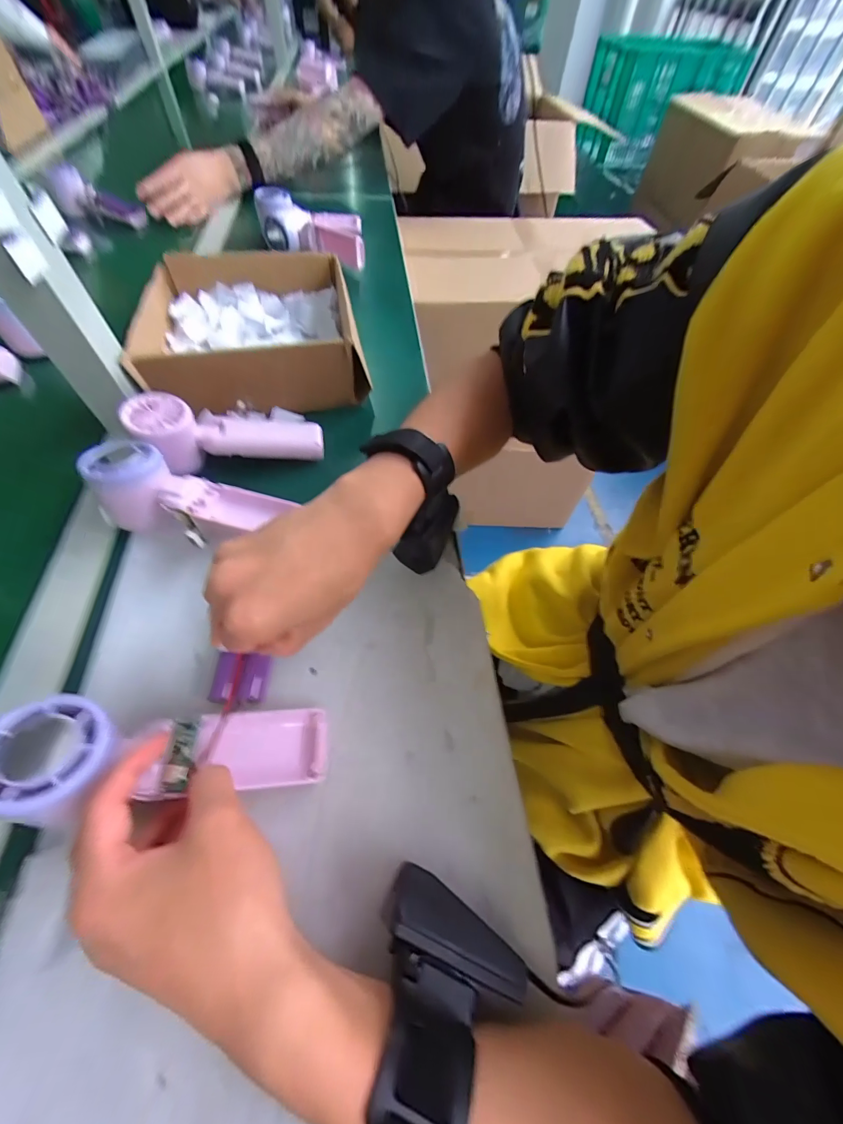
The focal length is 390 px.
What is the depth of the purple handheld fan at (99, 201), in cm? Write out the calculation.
Opposite edges: (45, 173), (141, 229)
Physical size ≈ 19.4 cm
Size in pixels = sqrt((141 - 45)^2 + (229 - 173)^2) = 111 px
Distance from the camera = focal length * physical size / size in pixels = 390 * 19.4 / 111 = 68.2 cm
